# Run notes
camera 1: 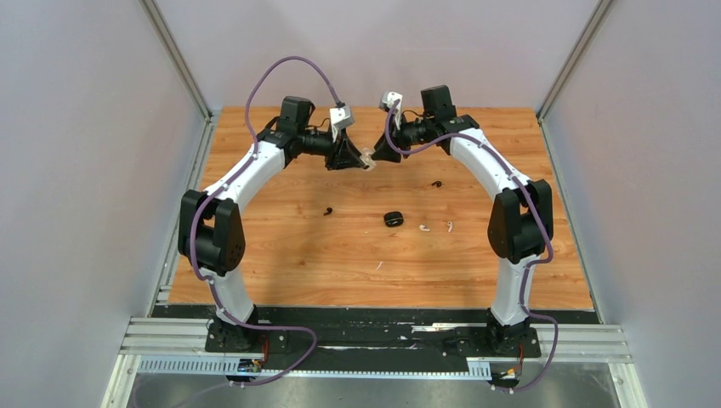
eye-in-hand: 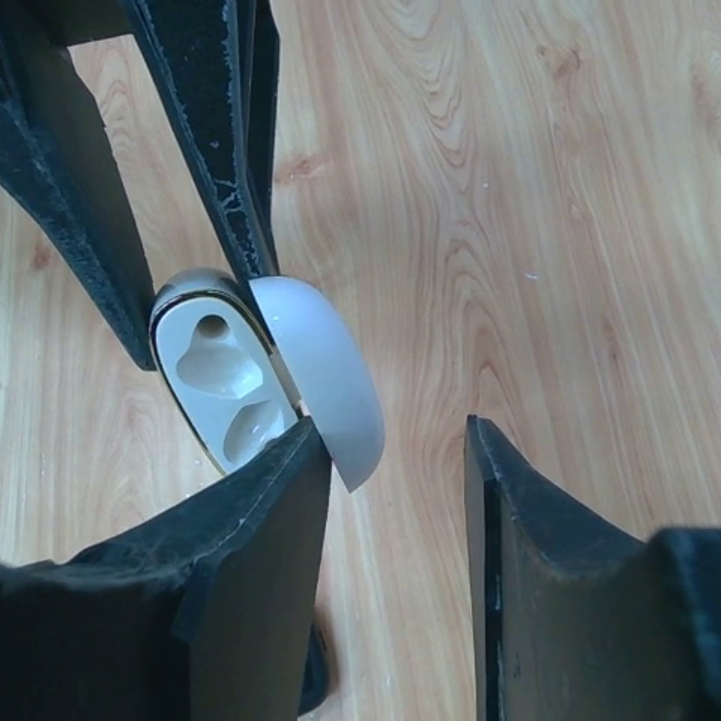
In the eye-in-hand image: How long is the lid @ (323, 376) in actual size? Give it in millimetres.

Approx. 44 mm.

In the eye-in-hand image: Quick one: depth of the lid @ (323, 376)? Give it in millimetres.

Approx. 124 mm.

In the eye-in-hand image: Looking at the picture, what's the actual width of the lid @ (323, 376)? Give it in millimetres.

Approx. 14 mm.

